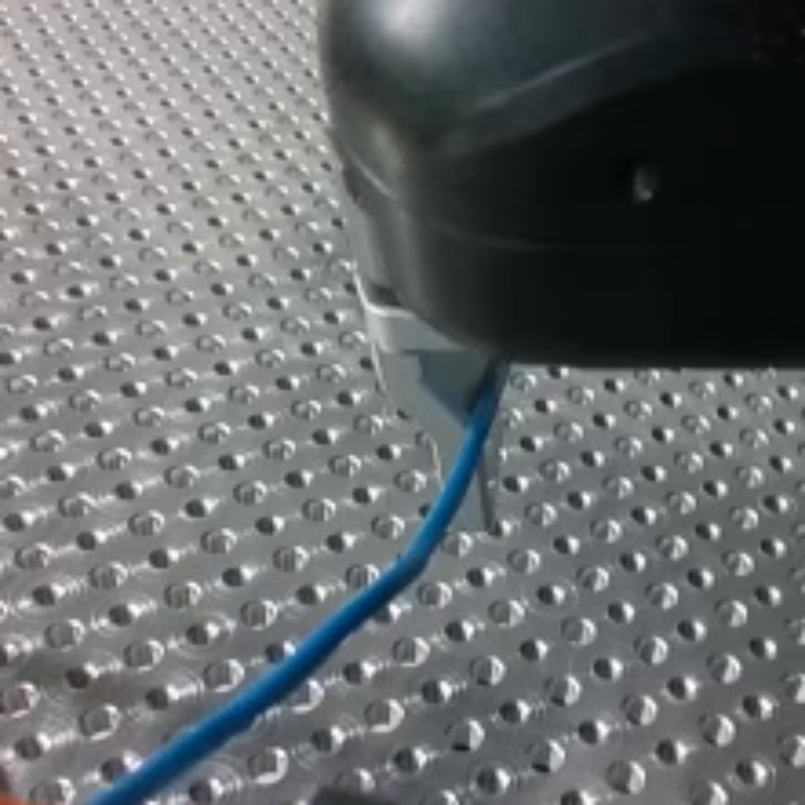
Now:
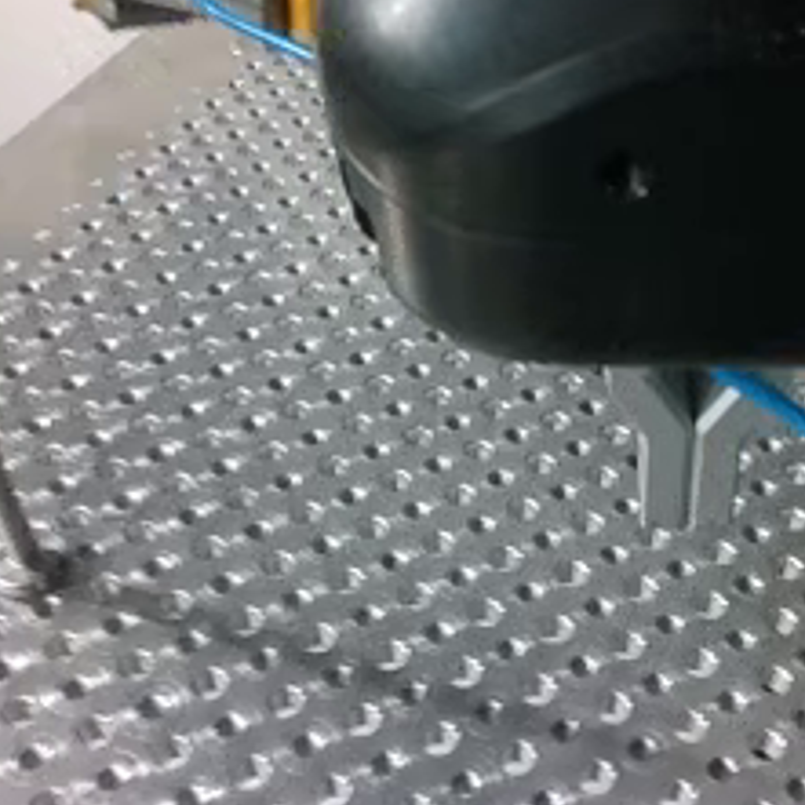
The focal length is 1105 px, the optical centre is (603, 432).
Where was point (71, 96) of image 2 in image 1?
out of view
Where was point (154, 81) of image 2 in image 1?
out of view
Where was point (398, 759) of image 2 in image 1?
out of view
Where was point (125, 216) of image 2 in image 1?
out of view
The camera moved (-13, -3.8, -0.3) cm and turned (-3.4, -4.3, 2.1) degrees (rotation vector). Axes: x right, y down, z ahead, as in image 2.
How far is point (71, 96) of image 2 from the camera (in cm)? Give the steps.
In image 1: out of view, so can't triangulate
Depth by eye ≈ 48.4 cm
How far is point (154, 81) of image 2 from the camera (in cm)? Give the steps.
In image 1: out of view, so can't triangulate
Depth by eye ≈ 49.9 cm
